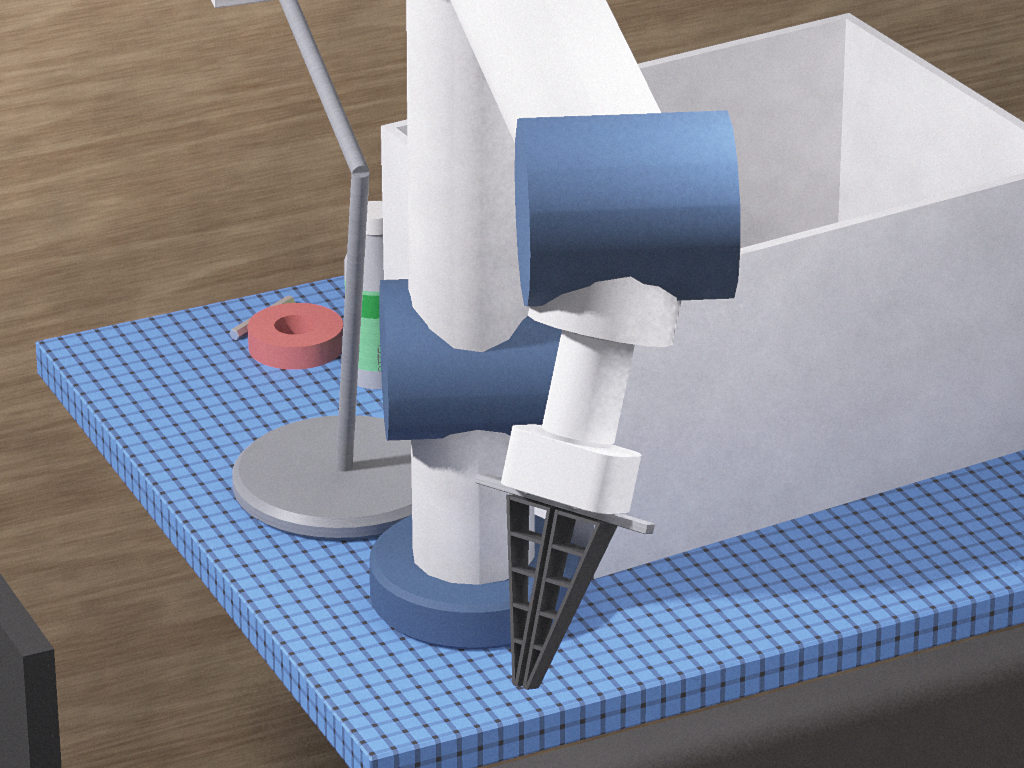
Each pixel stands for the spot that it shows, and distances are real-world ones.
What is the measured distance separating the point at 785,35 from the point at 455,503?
21.83 inches

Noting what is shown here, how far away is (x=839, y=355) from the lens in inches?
115.97

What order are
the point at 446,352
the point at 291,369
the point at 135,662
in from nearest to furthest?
1. the point at 446,352
2. the point at 291,369
3. the point at 135,662

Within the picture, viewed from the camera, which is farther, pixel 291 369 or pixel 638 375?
pixel 291 369

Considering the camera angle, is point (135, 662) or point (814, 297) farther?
point (135, 662)

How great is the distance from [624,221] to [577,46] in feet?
0.455

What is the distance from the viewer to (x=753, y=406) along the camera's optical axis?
9.597ft

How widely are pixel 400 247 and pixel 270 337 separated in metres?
0.173

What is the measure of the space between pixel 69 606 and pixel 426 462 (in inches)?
38.05

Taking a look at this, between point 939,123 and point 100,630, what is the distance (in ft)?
3.267

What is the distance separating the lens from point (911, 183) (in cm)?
318.2

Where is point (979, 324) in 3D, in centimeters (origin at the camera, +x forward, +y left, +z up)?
(300.0, -32.9, 4.2)

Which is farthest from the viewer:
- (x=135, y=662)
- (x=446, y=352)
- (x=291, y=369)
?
(x=135, y=662)

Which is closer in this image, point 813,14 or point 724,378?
point 724,378

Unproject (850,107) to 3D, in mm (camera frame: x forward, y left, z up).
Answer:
(3232, -256, 209)

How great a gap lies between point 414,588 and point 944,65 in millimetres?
1203

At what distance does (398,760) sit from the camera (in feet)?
8.974

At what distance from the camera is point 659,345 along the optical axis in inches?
93.59

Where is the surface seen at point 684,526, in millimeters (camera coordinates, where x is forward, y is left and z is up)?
(2940, -119, -98)

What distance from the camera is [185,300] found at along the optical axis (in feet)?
11.899

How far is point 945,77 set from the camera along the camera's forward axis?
3.112m

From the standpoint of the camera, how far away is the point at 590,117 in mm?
2372

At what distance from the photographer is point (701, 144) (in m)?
2.352
